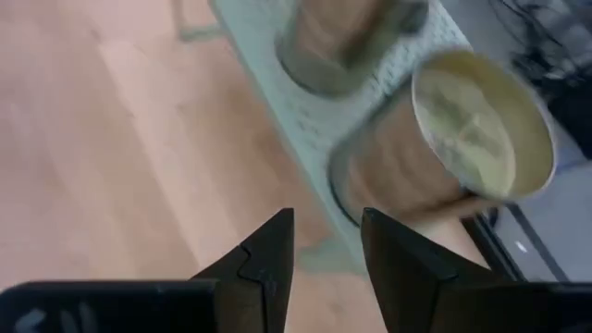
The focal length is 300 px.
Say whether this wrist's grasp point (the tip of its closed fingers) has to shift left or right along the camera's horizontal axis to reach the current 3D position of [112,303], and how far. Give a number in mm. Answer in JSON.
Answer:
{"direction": "left", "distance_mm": 33}

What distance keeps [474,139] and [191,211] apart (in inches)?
9.63

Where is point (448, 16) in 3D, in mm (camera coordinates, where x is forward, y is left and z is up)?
(285, -145, 146)

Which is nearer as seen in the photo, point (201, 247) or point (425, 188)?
point (425, 188)

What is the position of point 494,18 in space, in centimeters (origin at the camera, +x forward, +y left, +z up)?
(205.1, -136.0, 103.5)

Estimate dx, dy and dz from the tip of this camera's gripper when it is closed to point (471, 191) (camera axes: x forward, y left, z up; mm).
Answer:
(19, -64, 9)

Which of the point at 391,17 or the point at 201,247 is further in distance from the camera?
the point at 201,247

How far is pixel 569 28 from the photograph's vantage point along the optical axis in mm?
2122

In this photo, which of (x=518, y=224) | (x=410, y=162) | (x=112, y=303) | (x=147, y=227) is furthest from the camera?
(x=518, y=224)

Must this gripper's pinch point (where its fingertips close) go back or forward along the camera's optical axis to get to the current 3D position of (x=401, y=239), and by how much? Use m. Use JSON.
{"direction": "back", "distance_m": 0.031}

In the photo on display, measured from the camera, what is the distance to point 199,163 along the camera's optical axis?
30.8 cm

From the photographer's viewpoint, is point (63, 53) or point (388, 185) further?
point (63, 53)

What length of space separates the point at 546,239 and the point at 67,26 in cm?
197.9

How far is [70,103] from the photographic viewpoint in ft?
0.962

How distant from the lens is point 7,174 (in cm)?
25.9

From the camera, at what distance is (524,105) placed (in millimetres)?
138

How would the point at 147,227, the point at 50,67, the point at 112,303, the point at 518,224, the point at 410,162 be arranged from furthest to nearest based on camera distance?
the point at 518,224, the point at 50,67, the point at 147,227, the point at 410,162, the point at 112,303

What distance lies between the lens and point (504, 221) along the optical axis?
57.93 inches

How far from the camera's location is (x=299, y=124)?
0.199 m

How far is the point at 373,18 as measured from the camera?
15.3cm

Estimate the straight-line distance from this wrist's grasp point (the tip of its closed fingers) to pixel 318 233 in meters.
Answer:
0.214

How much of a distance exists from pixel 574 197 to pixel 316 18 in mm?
2167

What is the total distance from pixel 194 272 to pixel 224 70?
0.736 feet

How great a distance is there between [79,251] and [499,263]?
0.437 meters

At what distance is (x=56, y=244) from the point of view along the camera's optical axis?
0.825 ft

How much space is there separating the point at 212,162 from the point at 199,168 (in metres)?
0.015

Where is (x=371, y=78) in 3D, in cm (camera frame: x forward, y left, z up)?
(23.1, -5.7, 7.0)
